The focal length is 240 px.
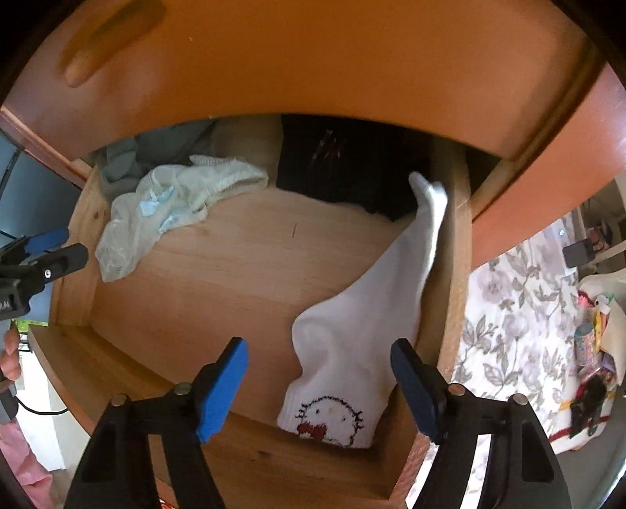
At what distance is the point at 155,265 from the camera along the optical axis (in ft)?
0.635

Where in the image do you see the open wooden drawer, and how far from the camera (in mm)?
(218,282), 183 mm

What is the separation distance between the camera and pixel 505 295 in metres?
0.302

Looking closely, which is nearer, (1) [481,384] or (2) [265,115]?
(2) [265,115]

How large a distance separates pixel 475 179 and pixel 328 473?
19.4 cm

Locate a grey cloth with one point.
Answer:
(122, 161)

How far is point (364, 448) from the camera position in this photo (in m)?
0.132

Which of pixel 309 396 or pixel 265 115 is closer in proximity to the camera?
pixel 309 396

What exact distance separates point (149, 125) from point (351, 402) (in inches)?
8.56

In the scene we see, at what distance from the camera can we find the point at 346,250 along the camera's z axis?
0.177m

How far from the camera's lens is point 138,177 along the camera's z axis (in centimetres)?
17.2

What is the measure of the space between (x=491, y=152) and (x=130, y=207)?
0.279 m

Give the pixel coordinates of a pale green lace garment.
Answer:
(172, 203)

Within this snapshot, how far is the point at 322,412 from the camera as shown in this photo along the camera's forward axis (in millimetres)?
139

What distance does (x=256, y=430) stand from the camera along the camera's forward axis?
142mm

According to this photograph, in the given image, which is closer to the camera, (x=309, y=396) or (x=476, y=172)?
(x=476, y=172)

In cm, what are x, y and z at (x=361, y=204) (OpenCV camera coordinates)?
(3.3, -5.4, 17.3)

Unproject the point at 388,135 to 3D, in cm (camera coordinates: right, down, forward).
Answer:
(5.7, -11.2, 16.2)

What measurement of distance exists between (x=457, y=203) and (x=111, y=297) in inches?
12.71

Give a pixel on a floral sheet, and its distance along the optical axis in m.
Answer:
[521, 313], 0.292 m

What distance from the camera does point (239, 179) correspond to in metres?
0.171
